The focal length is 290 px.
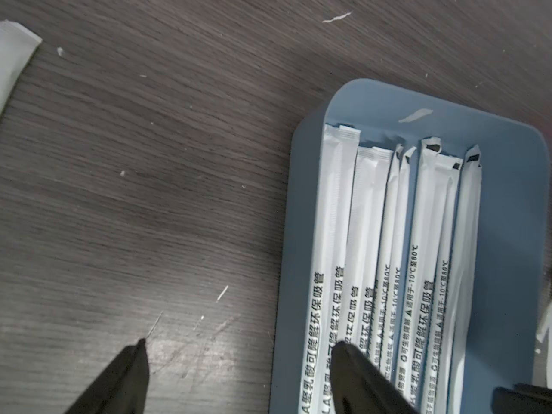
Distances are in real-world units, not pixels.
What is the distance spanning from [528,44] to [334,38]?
0.702ft

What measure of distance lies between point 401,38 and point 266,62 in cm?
11.1

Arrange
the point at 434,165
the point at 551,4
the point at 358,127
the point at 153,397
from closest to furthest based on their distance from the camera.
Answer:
1. the point at 153,397
2. the point at 358,127
3. the point at 434,165
4. the point at 551,4

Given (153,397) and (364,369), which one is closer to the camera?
(364,369)

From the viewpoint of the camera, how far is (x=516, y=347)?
0.23 meters

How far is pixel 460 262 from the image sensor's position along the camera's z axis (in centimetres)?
24.0

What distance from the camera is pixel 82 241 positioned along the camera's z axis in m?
0.13

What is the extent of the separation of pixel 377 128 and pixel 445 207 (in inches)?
3.17

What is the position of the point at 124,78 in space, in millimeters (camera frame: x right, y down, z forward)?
(-75, -60, 132)

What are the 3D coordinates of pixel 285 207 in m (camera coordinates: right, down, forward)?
(0.005, 0.000, 0.180)

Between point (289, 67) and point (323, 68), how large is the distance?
0.02 metres

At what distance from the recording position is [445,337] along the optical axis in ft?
0.79

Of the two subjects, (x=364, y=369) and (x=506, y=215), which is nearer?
(x=364, y=369)

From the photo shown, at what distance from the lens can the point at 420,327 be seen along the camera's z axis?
8.78 inches

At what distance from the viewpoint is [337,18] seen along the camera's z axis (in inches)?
7.55

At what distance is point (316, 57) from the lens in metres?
0.18

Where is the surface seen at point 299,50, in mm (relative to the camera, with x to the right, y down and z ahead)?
(13, -90, 179)

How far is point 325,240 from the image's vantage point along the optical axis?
184 millimetres

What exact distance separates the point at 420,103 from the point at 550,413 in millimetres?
175

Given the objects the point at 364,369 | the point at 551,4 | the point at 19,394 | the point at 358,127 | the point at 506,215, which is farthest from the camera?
the point at 551,4

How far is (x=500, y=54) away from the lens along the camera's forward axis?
0.27 meters

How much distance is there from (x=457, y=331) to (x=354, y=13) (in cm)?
22.6

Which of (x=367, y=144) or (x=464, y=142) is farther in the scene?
(x=464, y=142)
